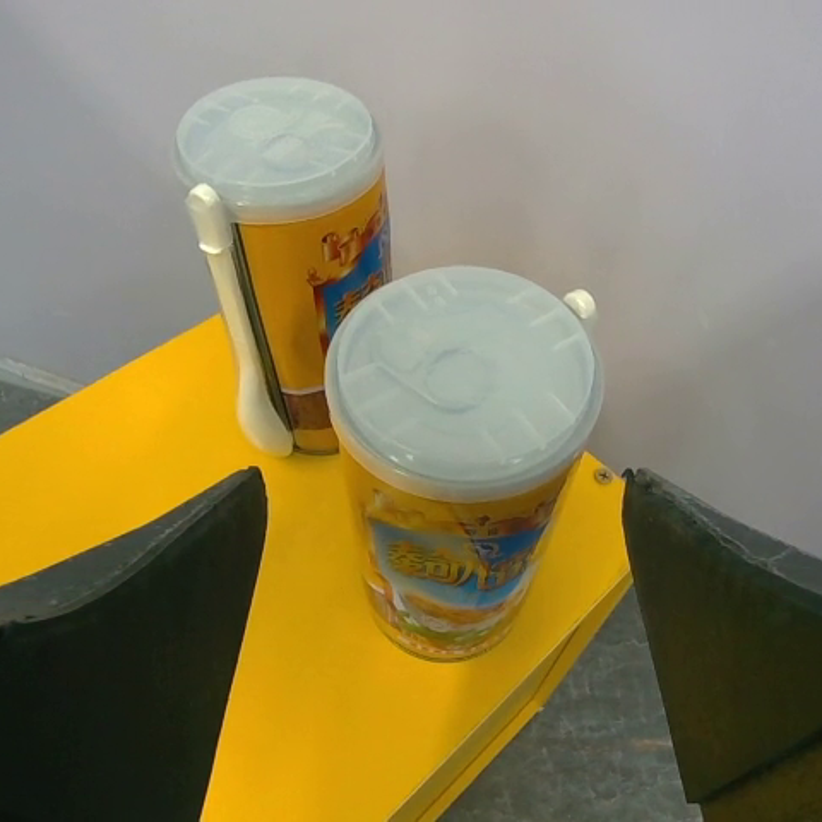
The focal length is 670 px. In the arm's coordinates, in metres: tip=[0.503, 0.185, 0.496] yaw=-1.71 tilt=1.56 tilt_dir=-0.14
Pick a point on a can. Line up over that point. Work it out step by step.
Can: at (463, 375)
Going straight down, the gripper lands at: (442, 488)
Offset right in the image: about 0.005 m
Offset up in the image: about 0.024 m
Image right, in the arm's axes = (cos(yaw), sin(yaw)) = (cos(-1.71), sin(-1.71)) = (-0.139, -0.990)
Image up, in the arm's axes = (-sin(yaw), cos(yaw)) = (0.990, -0.139)
Move = offset right * image right + offset up * image up = 0.005 * (-0.139, -0.990) + 0.024 * (0.990, -0.139) = (0.023, -0.008) m
Target = tip + move = (0.503, 0.185) + (0.023, -0.008) = (0.526, 0.177) m
Distance to move = sqrt(0.023^2 + (-0.008)^2) = 0.024 m
Lined up before the move (within 0.02 m)? 0.024 >= 0.02, so no
